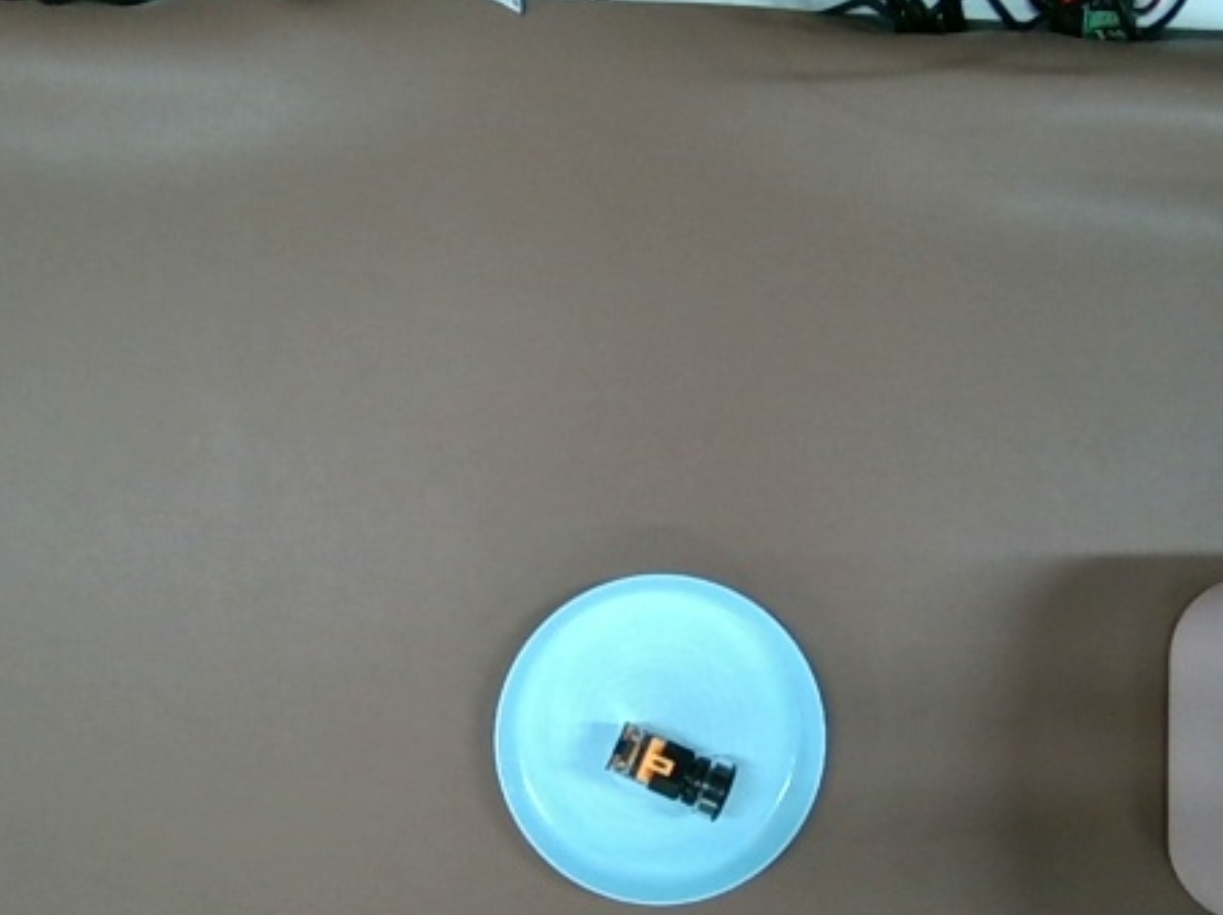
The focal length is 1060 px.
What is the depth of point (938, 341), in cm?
61.6
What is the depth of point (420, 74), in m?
0.611
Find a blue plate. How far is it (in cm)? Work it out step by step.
Location: (674, 654)
Endpoints: (660, 575), (660, 902)
Size in pixels = 902 − 575 = 327 px
True size ≈ 18.5 cm
Distance = focal length × true size ÷ size in pixels = 1060 × 18.5 ÷ 327 = 60.0 cm
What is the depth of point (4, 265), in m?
0.606
